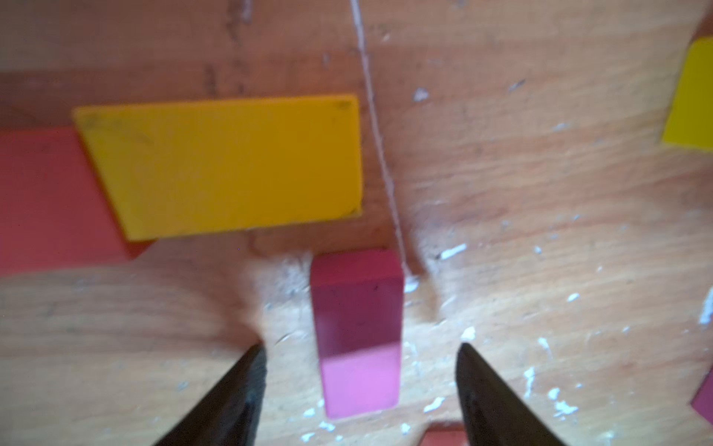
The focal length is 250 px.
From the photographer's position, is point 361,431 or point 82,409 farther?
point 361,431

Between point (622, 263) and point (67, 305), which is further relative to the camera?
point (622, 263)

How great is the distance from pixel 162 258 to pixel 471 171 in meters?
0.100

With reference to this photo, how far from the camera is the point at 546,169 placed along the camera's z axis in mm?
85

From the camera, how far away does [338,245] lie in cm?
8.3

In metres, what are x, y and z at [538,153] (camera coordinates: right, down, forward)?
(0.059, -0.019, 0.082)

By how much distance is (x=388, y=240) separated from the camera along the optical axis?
85 mm

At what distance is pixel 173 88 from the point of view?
61 mm

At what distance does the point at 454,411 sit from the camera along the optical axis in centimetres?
13.0

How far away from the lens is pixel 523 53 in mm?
70

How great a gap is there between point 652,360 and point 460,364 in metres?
0.144

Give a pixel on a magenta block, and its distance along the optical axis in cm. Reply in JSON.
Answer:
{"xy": [357, 332], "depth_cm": 7.8}

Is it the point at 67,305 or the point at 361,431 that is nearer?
the point at 67,305

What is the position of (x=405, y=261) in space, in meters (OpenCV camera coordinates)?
(0.016, 0.015, 0.089)

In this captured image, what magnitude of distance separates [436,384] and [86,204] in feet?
0.458

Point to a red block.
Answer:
(42, 197)

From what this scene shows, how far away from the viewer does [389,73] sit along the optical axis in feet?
0.219

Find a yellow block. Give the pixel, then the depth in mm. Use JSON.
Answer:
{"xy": [231, 165], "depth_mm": 58}

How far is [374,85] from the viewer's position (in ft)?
0.221

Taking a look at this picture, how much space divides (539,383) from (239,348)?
15.1 cm
